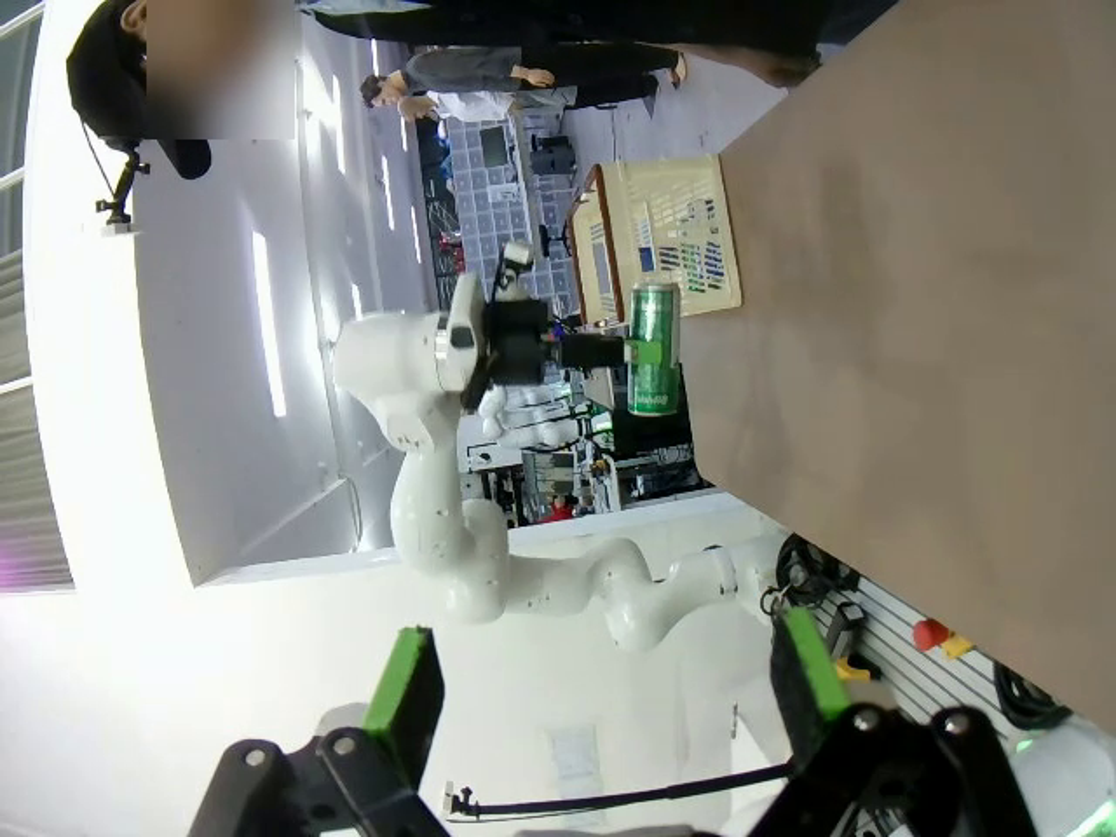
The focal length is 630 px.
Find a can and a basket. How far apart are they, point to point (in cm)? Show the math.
Can: at (656, 300), depth ≈ 60.8 cm
Basket: at (649, 222), depth ≈ 90.7 cm
Difference in the image plane ≈ 19.0 cm
Depth difference = 90.7 − 60.8 = 29.9 cm
Distance = √(difference in the image plane² + depth difference²) = √(19.0² + 29.9²) = 35.4 cm
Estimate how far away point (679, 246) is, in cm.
92.2
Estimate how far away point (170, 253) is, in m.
2.255
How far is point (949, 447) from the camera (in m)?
0.489
